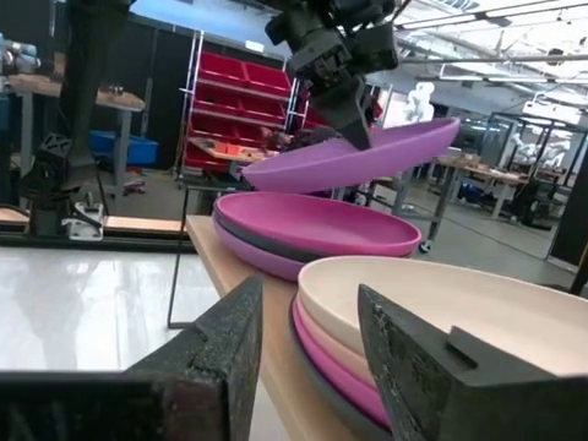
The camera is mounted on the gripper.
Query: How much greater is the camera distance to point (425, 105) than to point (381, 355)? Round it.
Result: Point (425, 105) is farther by 3.39 meters.
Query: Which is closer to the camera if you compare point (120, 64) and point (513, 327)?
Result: It's point (513, 327).
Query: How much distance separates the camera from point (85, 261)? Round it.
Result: Roughly 0.57 meters from the viewpoint.
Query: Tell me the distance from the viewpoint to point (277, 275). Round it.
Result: Depth: 0.32 meters.
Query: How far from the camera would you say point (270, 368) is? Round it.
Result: The depth is 0.21 meters.
